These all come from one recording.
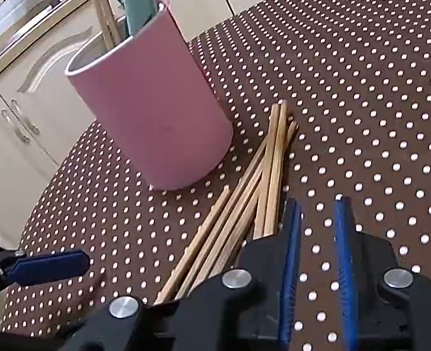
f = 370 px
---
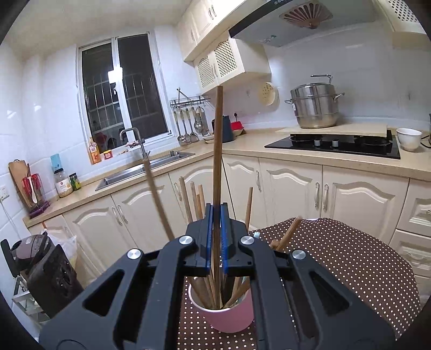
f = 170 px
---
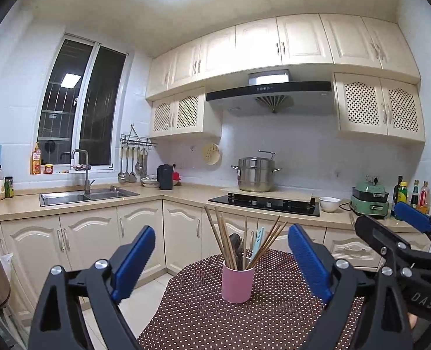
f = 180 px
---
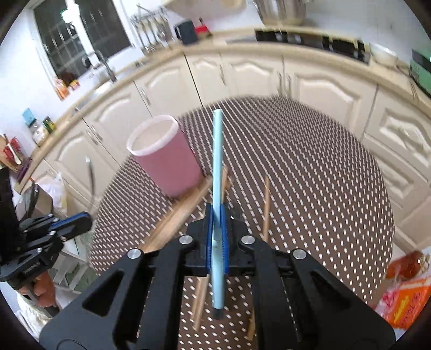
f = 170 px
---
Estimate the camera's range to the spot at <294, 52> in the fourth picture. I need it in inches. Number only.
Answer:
18.9
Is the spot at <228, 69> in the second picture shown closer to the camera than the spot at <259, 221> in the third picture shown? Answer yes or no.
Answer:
No.
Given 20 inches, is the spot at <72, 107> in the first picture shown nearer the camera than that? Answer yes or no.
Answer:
No.
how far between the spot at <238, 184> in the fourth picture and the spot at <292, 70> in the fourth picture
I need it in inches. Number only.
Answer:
23.2
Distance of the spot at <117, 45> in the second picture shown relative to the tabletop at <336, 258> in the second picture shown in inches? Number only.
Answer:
91.3
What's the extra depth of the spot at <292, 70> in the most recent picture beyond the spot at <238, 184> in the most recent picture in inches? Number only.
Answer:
11.6
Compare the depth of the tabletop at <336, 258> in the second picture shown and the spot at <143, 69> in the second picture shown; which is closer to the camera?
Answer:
tabletop at <336, 258> in the second picture shown
